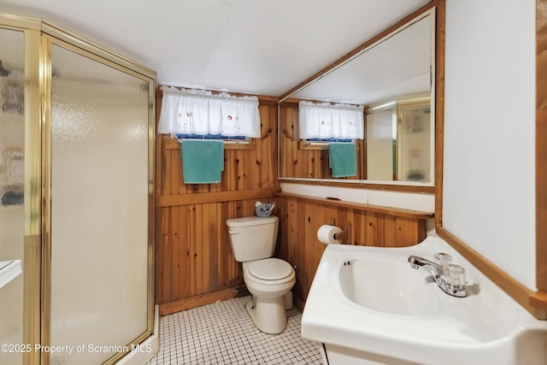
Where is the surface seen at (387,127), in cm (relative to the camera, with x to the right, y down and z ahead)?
(65, -31, 127)

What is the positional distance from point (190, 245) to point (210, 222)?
0.27m

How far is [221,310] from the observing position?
1968mm

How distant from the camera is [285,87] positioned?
2.05 metres

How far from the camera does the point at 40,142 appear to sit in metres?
0.96

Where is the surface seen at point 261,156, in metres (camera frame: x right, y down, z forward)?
(-0.13, -0.27, 2.29)

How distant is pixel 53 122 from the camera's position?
1008 millimetres

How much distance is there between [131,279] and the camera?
56.2 inches

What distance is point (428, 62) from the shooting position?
1.04m

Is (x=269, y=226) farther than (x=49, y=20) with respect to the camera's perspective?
Yes

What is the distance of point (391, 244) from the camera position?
119 cm

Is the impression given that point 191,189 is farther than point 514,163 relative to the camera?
Yes

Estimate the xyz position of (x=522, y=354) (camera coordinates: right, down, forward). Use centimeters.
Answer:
(48, 33, 43)

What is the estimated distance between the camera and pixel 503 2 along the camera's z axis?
596 millimetres

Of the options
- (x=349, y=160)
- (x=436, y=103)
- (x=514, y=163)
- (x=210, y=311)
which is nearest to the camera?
(x=514, y=163)

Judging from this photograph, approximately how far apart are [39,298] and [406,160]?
1.83m

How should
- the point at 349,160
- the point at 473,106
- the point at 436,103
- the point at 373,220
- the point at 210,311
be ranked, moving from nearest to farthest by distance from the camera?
1. the point at 473,106
2. the point at 436,103
3. the point at 373,220
4. the point at 349,160
5. the point at 210,311

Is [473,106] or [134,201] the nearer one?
[473,106]

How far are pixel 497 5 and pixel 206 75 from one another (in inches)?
64.5

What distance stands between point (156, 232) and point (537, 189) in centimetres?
216

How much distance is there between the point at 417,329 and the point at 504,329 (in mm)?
176

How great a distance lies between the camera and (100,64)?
119 centimetres

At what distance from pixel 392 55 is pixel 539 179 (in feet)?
3.36
